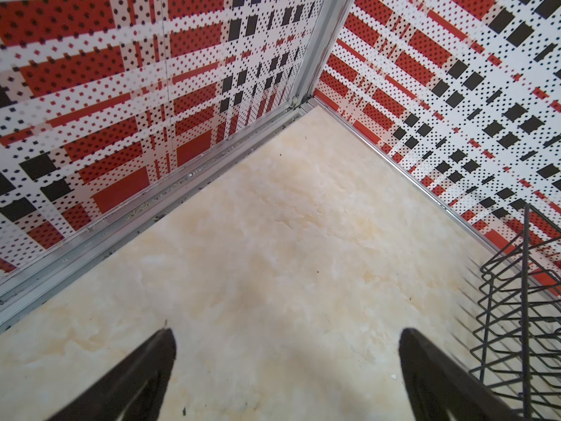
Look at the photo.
So how far away from us is point (343, 30) in this picture? 17.0 inches.
Give me the depth of point (454, 177). 18.7 inches.
How do point (391, 88) and point (113, 407) compare, which is closer to the camera? Point (113, 407).
Say whether point (281, 158) is located less than 6 inches from the camera that shot this. Nope.
Please report the distance between the lens and point (345, 168). 16.8 inches.
Please tell me the depth of point (205, 367) as seen from the camera. 9.0 inches.
What's the length of the vector from point (343, 30) to point (281, 158)? 10.3 inches.
